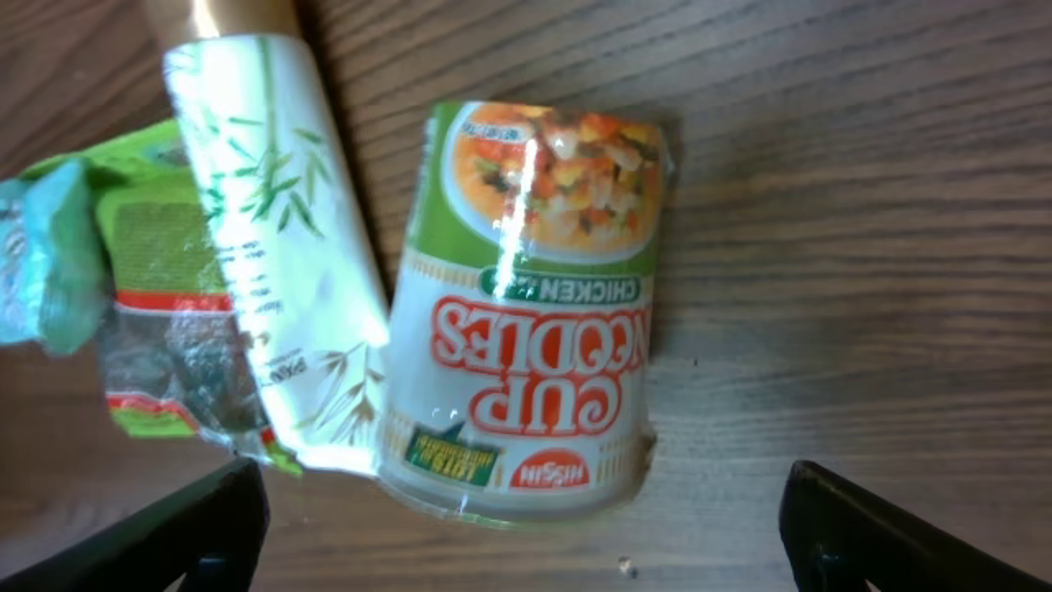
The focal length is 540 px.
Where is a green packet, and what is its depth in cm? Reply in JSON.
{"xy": [181, 385], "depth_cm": 25.9}
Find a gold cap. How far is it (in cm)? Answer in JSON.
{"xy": [203, 25], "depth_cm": 17.5}
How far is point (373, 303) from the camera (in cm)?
22.4
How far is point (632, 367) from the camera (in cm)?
15.2
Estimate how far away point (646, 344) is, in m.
0.16
